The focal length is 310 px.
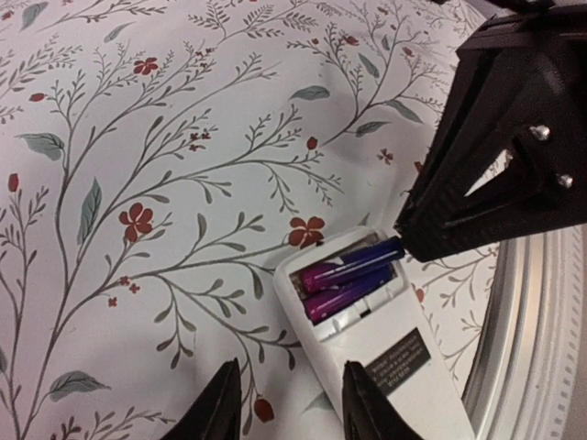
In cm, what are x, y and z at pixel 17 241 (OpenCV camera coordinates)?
(-11.5, 1.1, 9.7)

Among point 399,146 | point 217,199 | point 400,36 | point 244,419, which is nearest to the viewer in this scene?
point 244,419

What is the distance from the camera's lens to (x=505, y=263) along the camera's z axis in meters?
0.179

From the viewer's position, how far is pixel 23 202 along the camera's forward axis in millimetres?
102

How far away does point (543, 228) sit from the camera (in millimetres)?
87

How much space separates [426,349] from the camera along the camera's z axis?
11.8 centimetres

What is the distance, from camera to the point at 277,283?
118mm

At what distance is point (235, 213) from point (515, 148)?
11.9 centimetres

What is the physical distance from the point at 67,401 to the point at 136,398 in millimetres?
29

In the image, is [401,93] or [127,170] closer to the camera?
[127,170]

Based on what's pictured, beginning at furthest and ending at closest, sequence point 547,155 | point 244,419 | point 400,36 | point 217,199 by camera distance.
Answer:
point 400,36
point 217,199
point 244,419
point 547,155

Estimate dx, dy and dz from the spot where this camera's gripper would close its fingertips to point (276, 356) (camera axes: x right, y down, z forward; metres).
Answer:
(-0.006, 0.004, 0.023)

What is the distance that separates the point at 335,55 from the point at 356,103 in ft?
0.138

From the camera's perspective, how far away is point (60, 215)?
0.107 metres

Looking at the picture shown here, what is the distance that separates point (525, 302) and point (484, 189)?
123 millimetres

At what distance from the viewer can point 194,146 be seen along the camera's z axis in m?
0.137

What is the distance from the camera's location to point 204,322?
11.3 centimetres

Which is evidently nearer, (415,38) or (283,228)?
(283,228)

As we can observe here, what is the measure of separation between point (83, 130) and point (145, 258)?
0.070 metres

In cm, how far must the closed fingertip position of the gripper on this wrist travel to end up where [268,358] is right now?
2.4

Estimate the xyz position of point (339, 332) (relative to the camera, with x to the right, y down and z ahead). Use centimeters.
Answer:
(1.8, 4.4, 11.1)

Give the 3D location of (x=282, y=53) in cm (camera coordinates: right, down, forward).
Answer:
(-0.6, -10.0, 17.5)

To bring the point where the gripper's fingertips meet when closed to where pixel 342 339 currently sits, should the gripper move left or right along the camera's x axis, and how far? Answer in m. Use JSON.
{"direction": "right", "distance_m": 0.019}

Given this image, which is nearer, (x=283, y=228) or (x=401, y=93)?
(x=283, y=228)

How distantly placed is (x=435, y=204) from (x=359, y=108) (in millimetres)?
100

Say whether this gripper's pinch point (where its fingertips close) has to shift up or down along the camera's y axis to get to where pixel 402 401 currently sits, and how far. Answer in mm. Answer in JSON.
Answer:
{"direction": "down", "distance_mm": 24}

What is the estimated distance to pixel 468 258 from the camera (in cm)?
16.6
